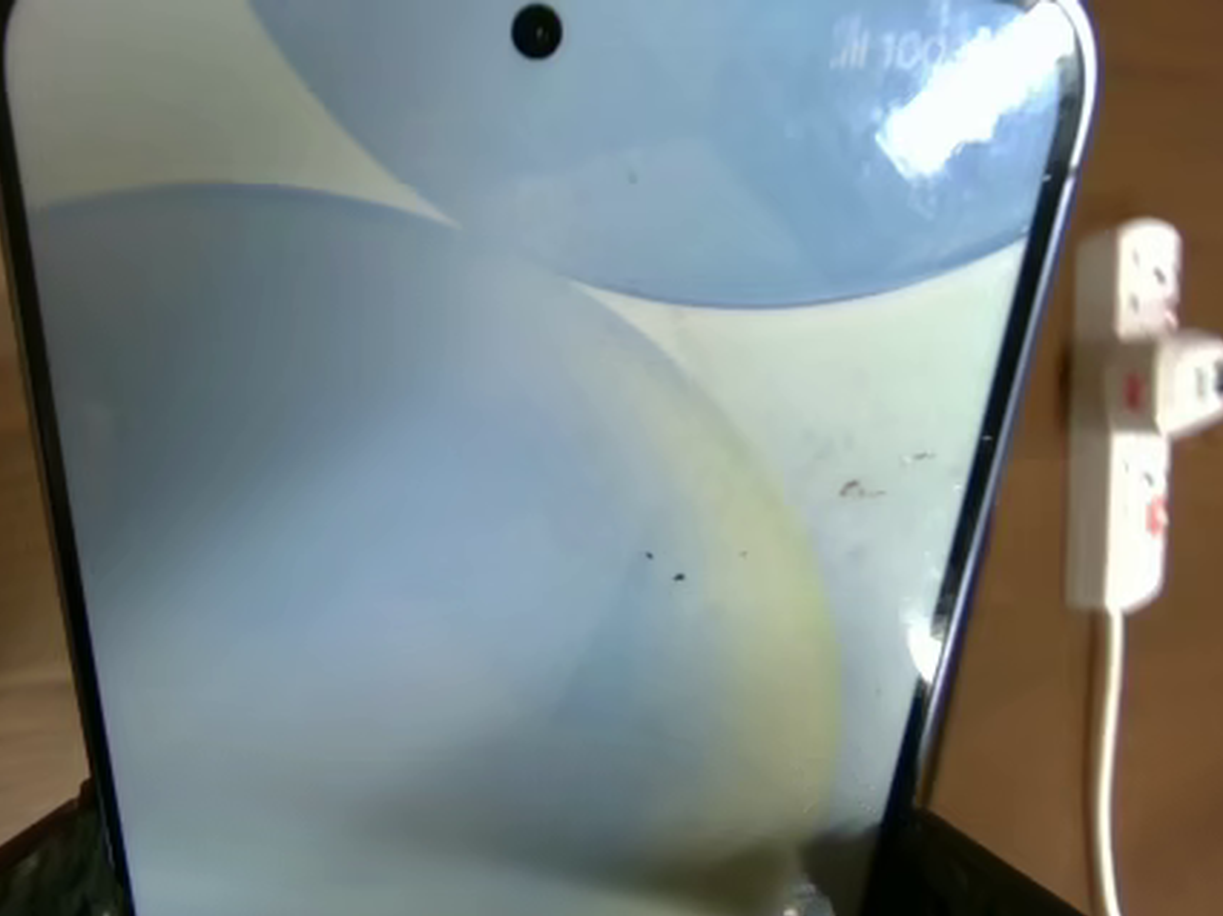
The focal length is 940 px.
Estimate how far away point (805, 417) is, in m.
0.07
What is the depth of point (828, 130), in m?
0.07
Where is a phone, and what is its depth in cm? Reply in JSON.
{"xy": [529, 291], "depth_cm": 6.9}
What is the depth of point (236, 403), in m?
0.07
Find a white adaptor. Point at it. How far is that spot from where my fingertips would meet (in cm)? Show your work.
Where the fingertips would meet: at (501, 848), depth ≈ 9.5 cm
White adaptor: at (1149, 368), depth ≈ 45.2 cm
Ahead = object depth − fingertip depth = 45.2 − 9.5 = 35.7 cm
Right of the fingertips ≈ 31.4 cm
Down from the fingertips ≈ -10.7 cm
Straight-line distance = √(ahead² + right² + down²) = √(35.7² + 31.4² + (-10.7)²) = 48.7 cm
